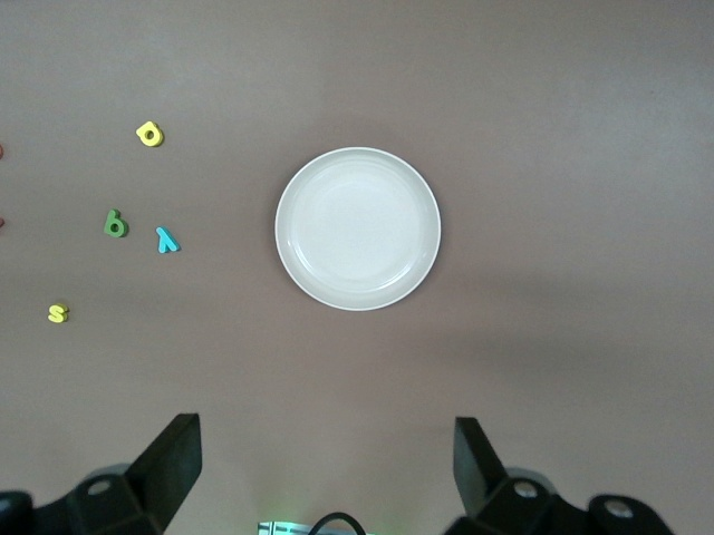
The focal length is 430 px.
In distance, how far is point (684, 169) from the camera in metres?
0.513

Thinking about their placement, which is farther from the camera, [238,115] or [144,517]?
[238,115]

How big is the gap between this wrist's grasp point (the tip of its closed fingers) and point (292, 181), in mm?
384

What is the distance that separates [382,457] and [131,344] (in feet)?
1.271

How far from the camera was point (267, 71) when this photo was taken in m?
0.498

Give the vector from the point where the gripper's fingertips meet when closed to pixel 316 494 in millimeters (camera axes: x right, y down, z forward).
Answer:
(-54, 278, 479)

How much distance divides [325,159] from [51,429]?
56.3 cm

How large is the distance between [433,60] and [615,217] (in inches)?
11.53

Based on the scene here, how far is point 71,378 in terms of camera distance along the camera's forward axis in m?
0.606

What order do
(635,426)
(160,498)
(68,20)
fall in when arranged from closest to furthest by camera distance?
(160,498) < (68,20) < (635,426)

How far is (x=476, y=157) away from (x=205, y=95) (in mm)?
330

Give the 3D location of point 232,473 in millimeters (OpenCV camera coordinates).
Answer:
(-189, 304, 639)

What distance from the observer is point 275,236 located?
0.547 meters

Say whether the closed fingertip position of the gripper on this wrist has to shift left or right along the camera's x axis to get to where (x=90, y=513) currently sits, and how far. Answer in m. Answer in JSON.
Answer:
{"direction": "left", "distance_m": 0.050}

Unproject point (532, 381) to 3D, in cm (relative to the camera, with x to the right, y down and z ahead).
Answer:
(23.6, 15.4, 58.6)

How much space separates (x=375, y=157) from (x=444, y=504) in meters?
0.513

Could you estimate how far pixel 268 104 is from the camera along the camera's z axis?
0.508 metres

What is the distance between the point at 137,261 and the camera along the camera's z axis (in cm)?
56.0

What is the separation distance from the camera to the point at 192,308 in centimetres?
57.4

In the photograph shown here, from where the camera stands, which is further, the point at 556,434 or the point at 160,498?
the point at 556,434

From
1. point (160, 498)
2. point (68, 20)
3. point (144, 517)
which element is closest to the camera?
point (144, 517)

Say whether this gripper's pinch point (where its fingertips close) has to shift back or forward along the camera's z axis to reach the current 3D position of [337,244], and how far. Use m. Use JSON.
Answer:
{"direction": "forward", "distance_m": 0.378}

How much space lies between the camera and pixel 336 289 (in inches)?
21.76

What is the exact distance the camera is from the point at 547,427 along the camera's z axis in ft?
1.979

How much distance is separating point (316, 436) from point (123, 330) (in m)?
0.305

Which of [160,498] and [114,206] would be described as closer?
[160,498]

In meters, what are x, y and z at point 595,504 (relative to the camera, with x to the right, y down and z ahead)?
(0.054, 0.054, 0.098)
